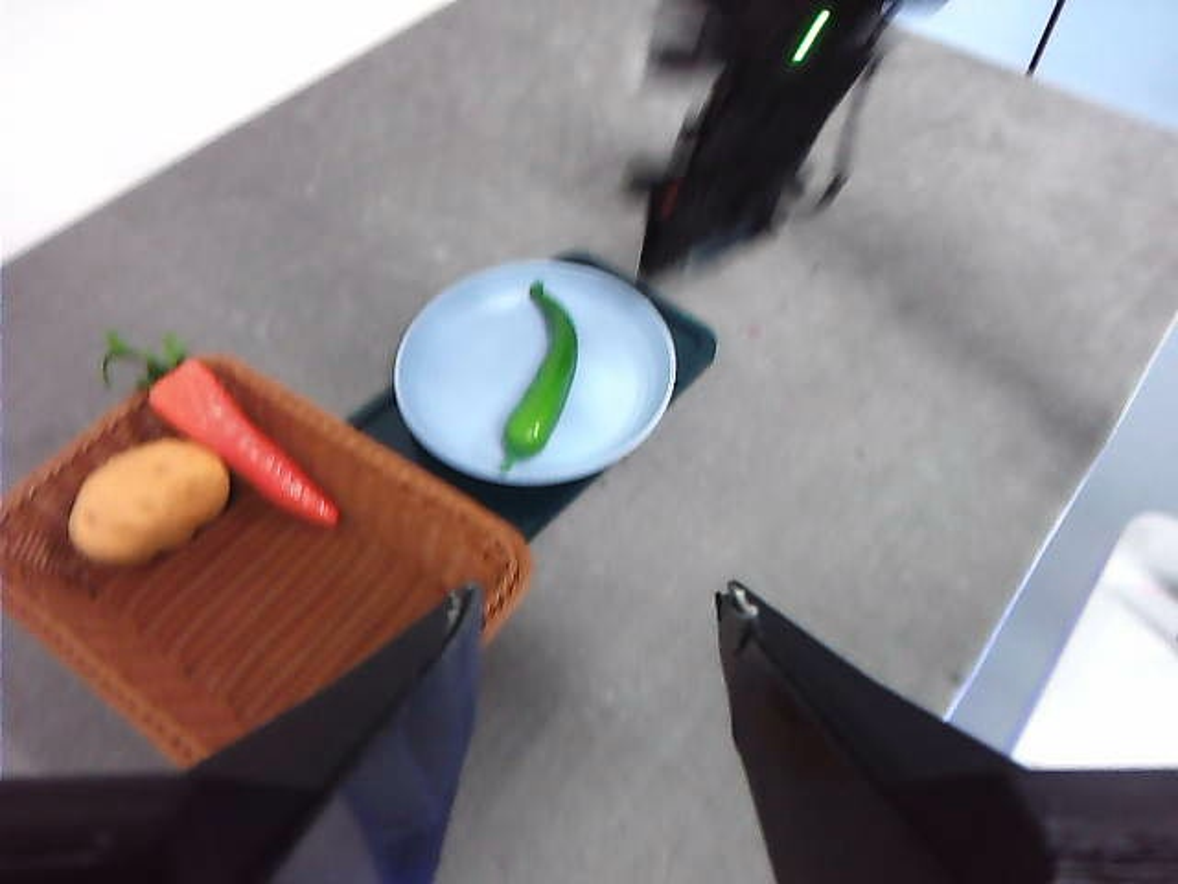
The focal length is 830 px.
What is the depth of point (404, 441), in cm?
58.7
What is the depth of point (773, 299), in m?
0.67
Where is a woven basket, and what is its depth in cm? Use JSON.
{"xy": [277, 627], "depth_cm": 50.3}
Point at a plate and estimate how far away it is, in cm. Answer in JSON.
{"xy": [626, 360], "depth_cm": 62.5}
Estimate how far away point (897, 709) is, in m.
0.09
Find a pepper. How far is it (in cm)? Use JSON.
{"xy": [543, 378], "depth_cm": 58.9}
